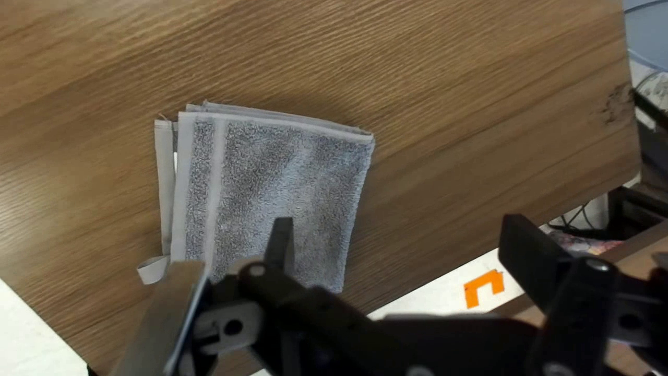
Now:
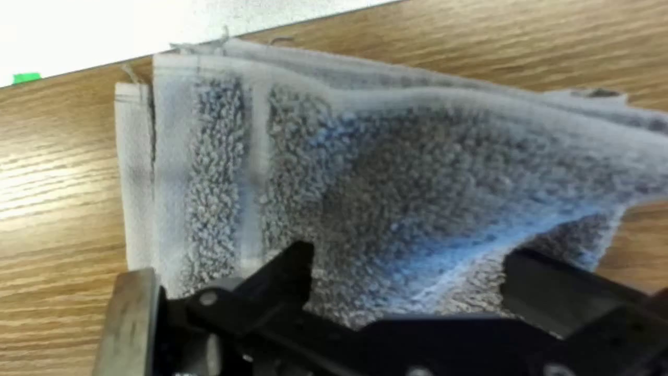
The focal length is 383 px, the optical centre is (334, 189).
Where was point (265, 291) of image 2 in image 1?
on the gripper
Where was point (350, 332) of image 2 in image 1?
on the gripper
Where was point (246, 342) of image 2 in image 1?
on the gripper
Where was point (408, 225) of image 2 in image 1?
out of view
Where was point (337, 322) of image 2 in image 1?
on the gripper
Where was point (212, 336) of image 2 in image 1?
on the gripper
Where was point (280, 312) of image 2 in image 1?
on the gripper
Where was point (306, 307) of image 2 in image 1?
on the gripper
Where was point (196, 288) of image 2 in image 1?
on the gripper
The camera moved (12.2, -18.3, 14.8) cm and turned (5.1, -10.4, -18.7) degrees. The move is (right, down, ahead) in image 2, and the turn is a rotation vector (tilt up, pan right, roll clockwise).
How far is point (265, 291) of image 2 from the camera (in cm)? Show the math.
Same point in image 1: it moves with the camera, so can't triangulate
Depth by eye: about 10.4 cm
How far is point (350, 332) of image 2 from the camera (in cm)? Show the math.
Same point in image 1: it moves with the camera, so can't triangulate
Depth by eye: about 8.2 cm
